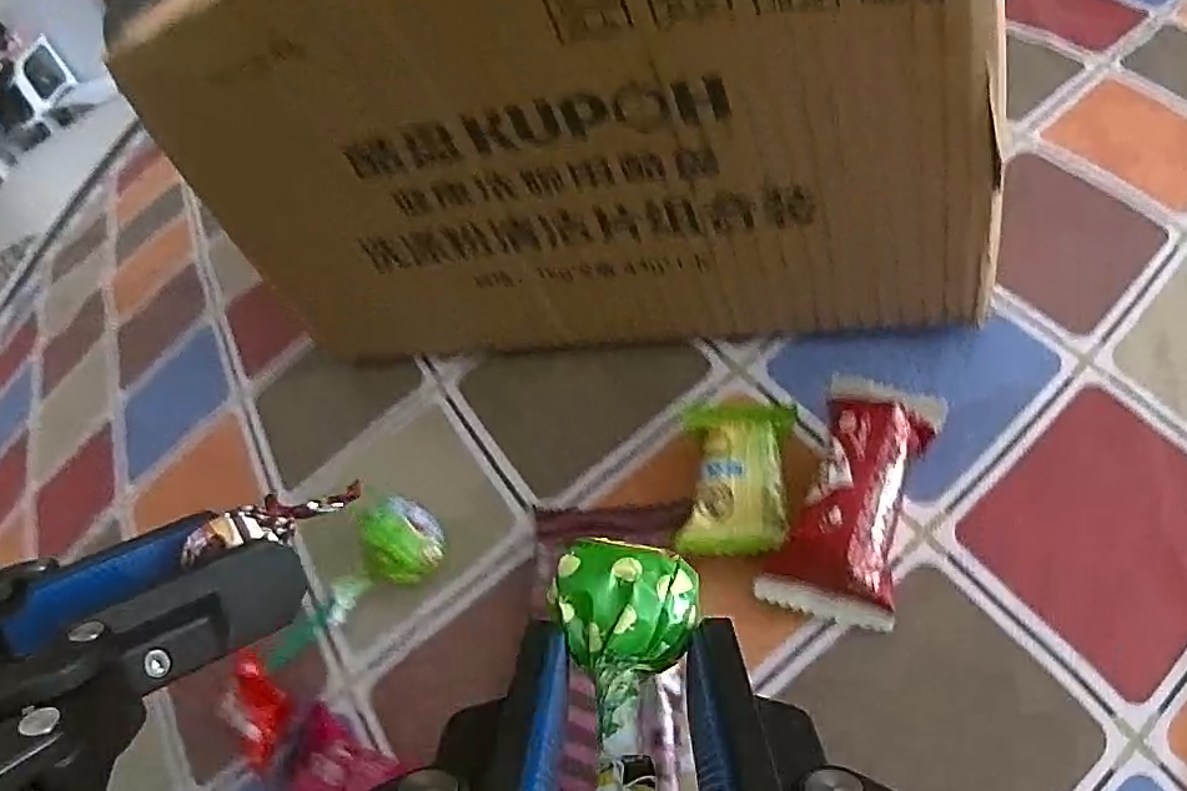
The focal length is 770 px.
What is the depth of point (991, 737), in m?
0.152
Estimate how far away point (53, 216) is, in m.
0.590
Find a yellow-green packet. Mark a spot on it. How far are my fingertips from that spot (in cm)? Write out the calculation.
Where the fingertips would meet: pixel (632, 647), depth: about 12.9 cm
Yellow-green packet: pixel (730, 480), depth: about 19.4 cm
Forward = object depth - fingertip depth = 19.4 - 12.9 = 6.5 cm
Right of the fingertips: about 2.5 cm
Down from the fingertips: about -2.5 cm
Total distance = sqrt(forward^2 + right^2 + down^2) = sqrt(6.5^2 + 2.5^2 + (-2.5)^2) = 7.4 cm
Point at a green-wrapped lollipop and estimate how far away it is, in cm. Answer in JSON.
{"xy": [624, 593], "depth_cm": 11.5}
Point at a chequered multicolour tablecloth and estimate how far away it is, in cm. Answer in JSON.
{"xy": [1177, 524], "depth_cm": 16.1}
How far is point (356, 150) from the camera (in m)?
0.185
